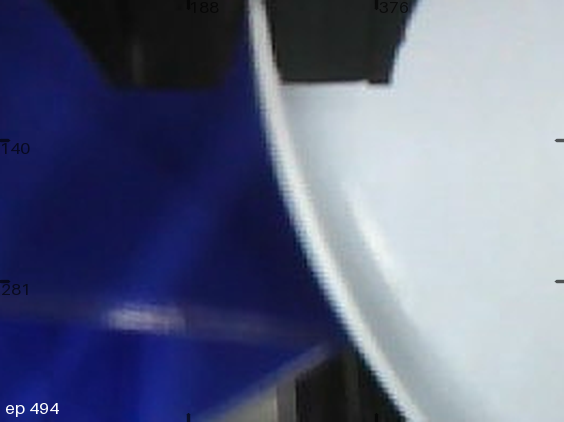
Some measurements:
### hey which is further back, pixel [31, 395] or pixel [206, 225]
Pixel [31, 395] is further away.

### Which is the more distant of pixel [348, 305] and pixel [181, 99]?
My answer is pixel [181, 99].

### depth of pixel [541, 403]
Pixel [541, 403] sits about 5.9 inches away.

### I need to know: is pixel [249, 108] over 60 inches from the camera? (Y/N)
N

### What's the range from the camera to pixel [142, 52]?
Its depth is about 4.3 inches.

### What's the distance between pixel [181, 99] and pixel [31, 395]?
approx 15.8 inches

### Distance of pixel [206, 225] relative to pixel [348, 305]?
roughly 17.2 inches

